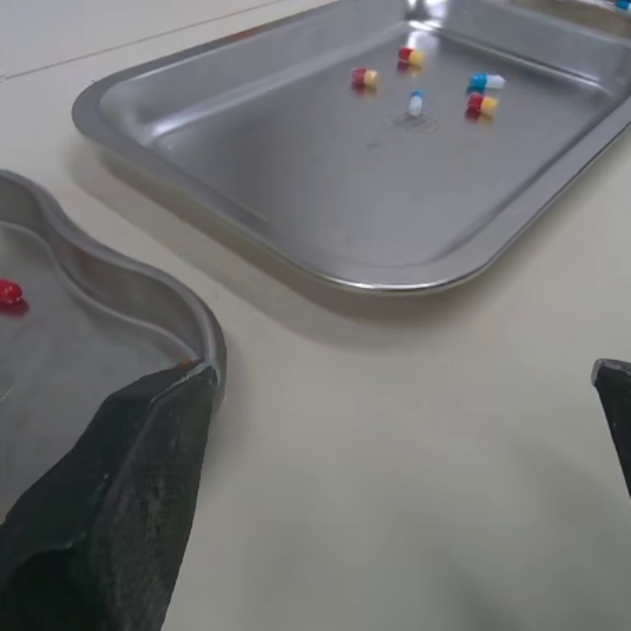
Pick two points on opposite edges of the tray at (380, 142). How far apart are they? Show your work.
True span ≈ 22.6 cm
Edges: (98, 142), (609, 142)
Span in pixels = 609 − 98 = 511 px
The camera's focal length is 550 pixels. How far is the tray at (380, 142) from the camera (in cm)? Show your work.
Distance from the camera = focal length × true span / span in pixels = 550 × 22.6 / 511 = 24.3 cm
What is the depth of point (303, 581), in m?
0.13
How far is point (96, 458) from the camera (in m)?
0.06
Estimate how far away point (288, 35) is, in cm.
34.3
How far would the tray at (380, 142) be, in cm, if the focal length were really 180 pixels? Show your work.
Distance from the camera = focal length × true span / span in pixels = 180 × 22.6 / 511 = 8.0 cm
